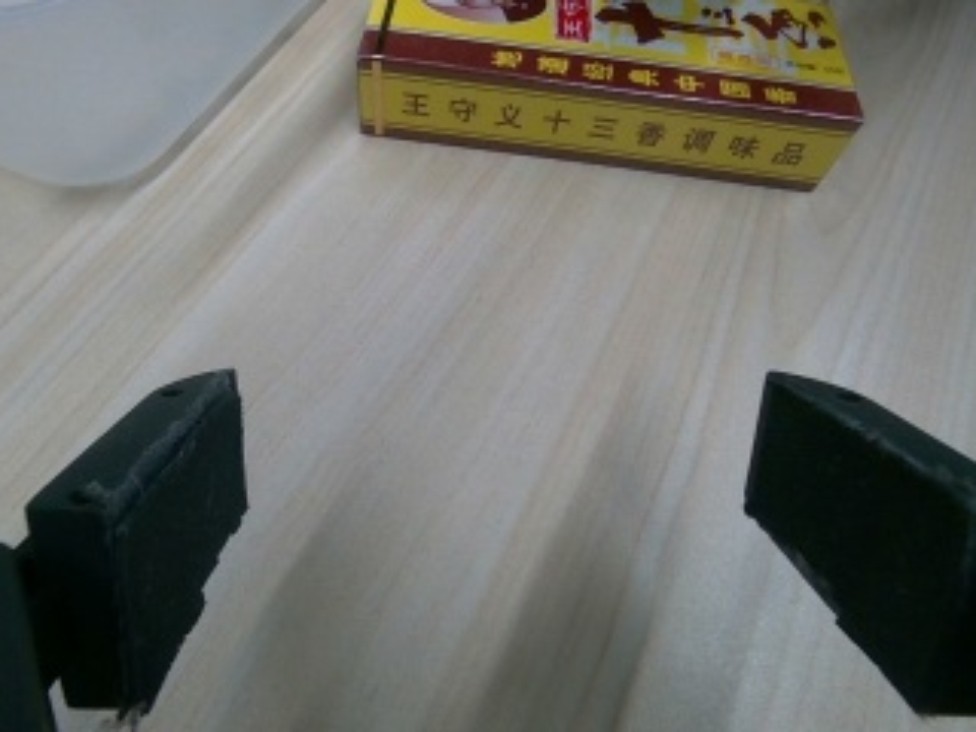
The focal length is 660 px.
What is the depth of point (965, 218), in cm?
17.2
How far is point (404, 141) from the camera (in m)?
0.17
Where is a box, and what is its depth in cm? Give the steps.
Position in the image: (687, 86)
Edges: (361, 94), (855, 94)
Size in the image = 855 − 361 = 494 px
True size ≈ 11.9 cm
Distance from the camera = focal length × true size / size in the image = 660 × 11.9 / 494 = 15.9 cm
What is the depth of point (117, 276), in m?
0.15
